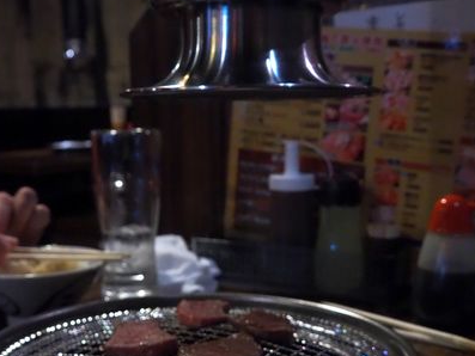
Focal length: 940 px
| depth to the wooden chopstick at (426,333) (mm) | 694 |
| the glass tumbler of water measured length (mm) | 147 |
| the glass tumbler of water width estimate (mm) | 55 |
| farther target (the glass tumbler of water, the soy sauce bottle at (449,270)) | glass tumbler of water |
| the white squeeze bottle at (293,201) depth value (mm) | 864 |
